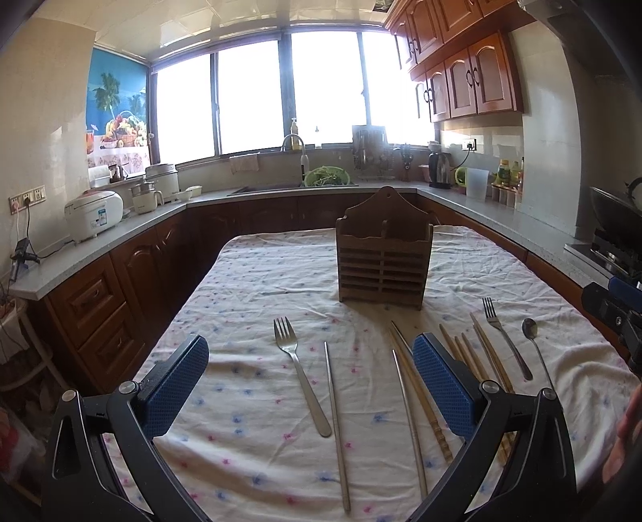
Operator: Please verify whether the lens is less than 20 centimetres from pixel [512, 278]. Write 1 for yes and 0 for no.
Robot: 0
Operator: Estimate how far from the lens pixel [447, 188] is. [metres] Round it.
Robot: Pixel [447, 188] sits about 1.34 metres away.
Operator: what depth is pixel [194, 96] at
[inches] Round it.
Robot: The depth is 68 inches.
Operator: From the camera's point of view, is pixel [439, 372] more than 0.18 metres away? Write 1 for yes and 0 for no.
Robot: 0
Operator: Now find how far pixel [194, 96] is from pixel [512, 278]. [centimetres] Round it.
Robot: Just about 254 centimetres.
